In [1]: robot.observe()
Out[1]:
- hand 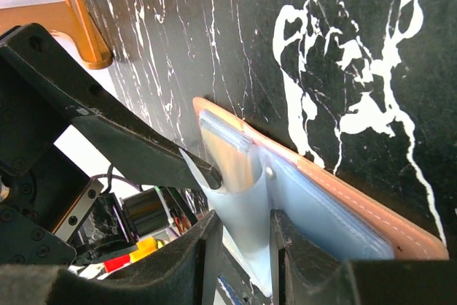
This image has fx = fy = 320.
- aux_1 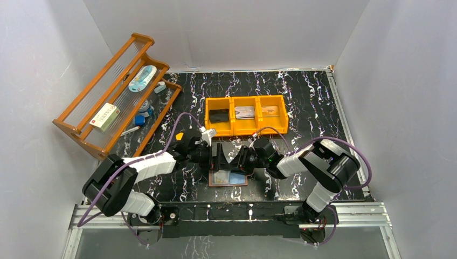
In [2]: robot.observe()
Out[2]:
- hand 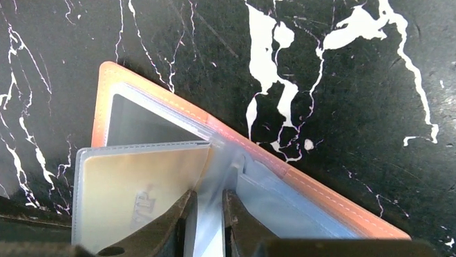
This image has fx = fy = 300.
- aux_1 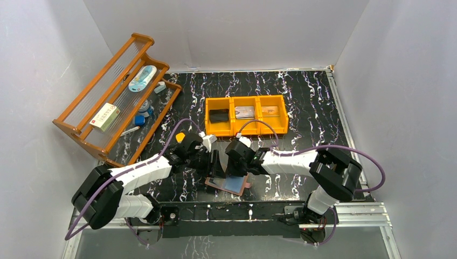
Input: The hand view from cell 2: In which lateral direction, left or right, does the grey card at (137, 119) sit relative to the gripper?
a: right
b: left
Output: b
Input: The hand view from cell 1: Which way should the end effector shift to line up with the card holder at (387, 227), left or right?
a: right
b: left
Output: a
